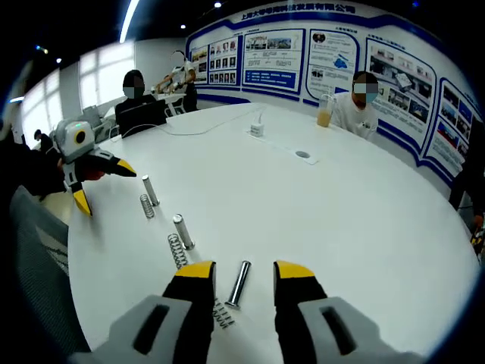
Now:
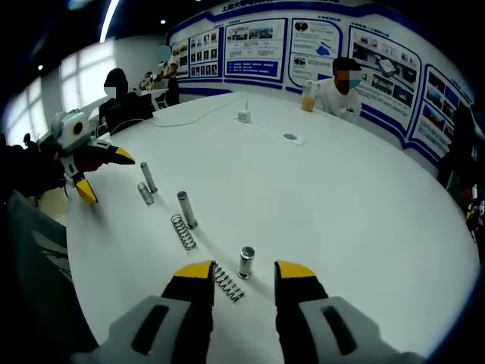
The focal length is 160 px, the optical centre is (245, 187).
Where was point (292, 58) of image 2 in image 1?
[310, 70]
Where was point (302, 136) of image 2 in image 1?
[315, 155]
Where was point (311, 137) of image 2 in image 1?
[324, 156]
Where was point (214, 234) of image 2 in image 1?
[209, 258]
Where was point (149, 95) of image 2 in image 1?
[163, 101]
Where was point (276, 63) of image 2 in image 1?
[294, 74]
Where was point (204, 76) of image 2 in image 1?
[223, 84]
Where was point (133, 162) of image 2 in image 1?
[135, 175]
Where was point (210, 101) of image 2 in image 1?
[224, 112]
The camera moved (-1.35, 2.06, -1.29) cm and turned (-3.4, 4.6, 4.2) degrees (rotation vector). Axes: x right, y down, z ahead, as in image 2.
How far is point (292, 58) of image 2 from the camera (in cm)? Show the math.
In image 1: (310, 70)
Lens distortion: too large to triangulate
Estimated depth ≈ 153.3 cm
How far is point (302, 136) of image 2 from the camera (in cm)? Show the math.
In image 1: (315, 155)
Lens distortion: too large to triangulate
Estimated depth ≈ 44.9 cm
